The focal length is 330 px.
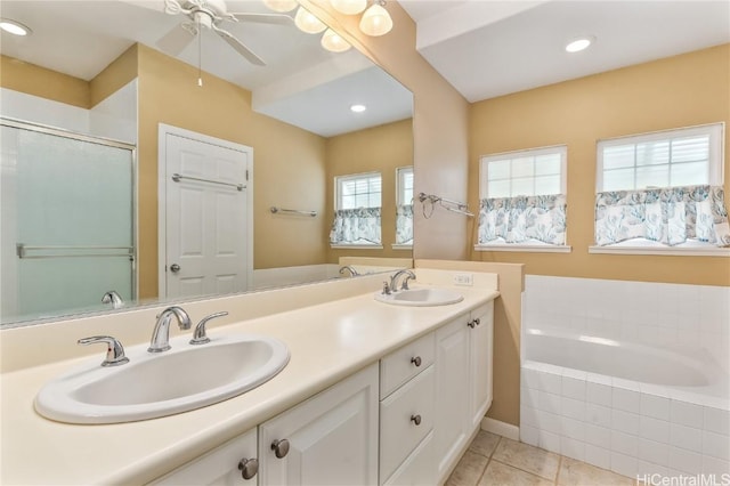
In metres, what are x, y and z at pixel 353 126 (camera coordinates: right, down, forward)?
(-0.07, -0.65, 1.80)

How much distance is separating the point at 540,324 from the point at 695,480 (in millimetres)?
1333

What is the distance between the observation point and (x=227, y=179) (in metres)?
1.21

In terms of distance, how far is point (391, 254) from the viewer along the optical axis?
2.11 meters

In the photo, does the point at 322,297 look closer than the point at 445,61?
Yes

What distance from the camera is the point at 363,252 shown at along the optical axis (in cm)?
190

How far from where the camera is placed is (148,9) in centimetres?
99

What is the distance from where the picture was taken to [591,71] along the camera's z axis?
261 centimetres

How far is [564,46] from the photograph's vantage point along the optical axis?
7.53ft

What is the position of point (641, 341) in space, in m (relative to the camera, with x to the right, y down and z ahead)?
(2.02, 0.72, 2.38)

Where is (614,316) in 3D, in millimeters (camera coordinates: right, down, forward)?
(1918, 566, 2504)

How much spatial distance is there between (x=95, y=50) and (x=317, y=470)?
4.00 ft

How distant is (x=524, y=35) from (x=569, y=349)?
230cm

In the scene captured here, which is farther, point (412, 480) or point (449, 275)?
point (449, 275)

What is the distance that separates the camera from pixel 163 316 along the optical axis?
2.84 ft

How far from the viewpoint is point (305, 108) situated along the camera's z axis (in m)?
1.54

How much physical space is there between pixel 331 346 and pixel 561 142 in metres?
2.80

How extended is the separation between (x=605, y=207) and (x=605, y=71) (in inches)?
42.8

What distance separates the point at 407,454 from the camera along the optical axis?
1.11 metres

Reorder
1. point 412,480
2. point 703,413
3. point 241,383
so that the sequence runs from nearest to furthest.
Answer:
point 241,383
point 412,480
point 703,413

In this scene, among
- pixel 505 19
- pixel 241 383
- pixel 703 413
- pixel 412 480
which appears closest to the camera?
pixel 241 383

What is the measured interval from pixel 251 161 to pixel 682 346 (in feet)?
9.80

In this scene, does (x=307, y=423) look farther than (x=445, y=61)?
No
